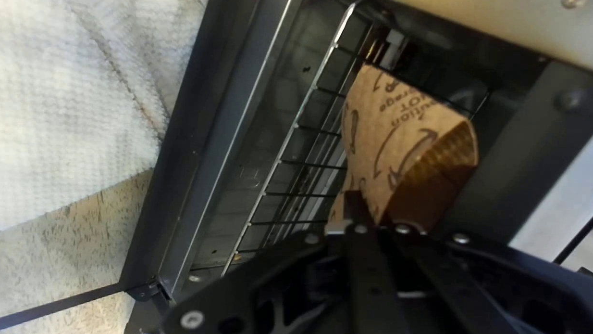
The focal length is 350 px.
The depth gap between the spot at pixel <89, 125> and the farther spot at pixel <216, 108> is 3.1 centimeters.
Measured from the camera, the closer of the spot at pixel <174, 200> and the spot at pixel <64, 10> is the spot at pixel <64, 10>.
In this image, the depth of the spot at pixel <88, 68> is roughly 18.8 centimeters.
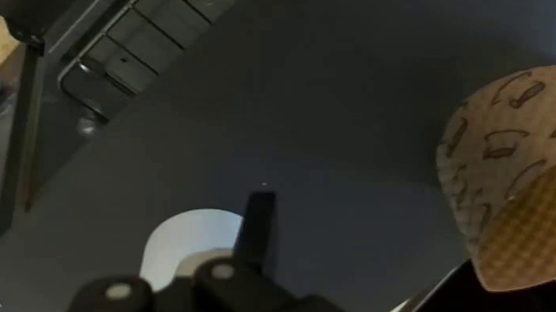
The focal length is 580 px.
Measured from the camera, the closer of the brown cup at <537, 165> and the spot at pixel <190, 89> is the brown cup at <537, 165>.
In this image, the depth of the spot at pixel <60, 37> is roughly 39.5 centimeters.
